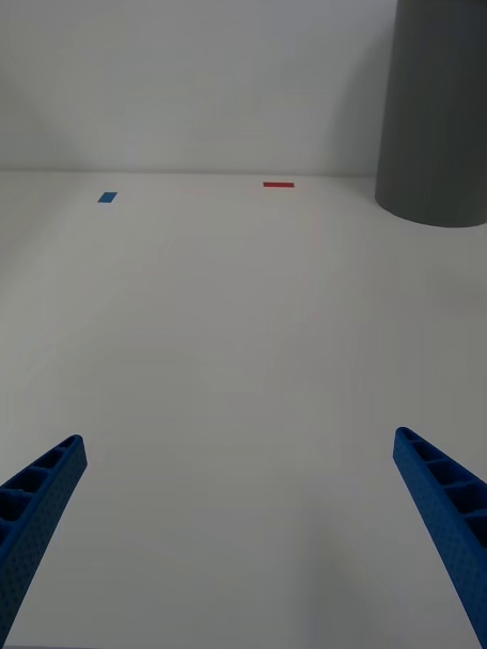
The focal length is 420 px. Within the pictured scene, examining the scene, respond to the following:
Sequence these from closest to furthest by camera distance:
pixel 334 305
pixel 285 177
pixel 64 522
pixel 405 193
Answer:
pixel 64 522 < pixel 334 305 < pixel 405 193 < pixel 285 177

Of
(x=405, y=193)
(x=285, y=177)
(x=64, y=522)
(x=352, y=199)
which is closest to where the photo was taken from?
(x=64, y=522)

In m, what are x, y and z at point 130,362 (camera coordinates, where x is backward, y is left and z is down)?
(-0.319, 0.086, 0.029)

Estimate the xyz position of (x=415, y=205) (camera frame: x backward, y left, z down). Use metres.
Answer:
(-0.516, -0.213, -0.147)

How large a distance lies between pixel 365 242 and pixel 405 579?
0.359 m

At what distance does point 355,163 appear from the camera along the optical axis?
2.087ft

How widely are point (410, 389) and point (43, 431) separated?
25.2 centimetres

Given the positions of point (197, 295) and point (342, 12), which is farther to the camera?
point (342, 12)

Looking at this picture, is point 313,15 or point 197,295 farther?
point 313,15

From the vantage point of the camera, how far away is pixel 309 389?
0.982ft

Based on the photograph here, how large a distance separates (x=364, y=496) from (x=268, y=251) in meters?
0.289

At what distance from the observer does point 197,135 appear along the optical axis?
2.021ft

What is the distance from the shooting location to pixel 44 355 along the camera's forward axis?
1.063ft

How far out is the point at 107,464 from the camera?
250 mm

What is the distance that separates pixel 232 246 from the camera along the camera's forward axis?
46.8cm

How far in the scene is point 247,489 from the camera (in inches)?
9.37

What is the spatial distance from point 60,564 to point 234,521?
0.088 metres

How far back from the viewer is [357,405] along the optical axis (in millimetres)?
288

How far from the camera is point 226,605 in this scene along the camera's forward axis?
7.54 inches

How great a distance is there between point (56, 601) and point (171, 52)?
60.8 cm

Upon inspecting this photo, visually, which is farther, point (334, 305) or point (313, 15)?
point (313, 15)

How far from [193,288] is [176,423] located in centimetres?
15.8

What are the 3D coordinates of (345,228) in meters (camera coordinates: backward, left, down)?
(-0.507, -0.123, -0.116)
